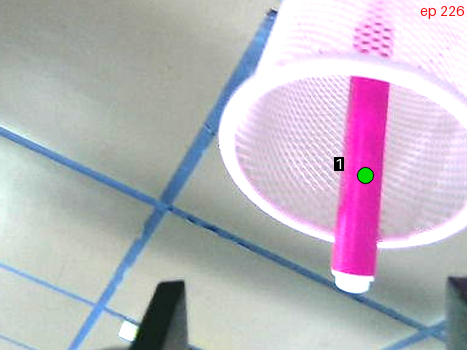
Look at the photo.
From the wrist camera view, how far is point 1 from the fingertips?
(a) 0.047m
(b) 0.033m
a
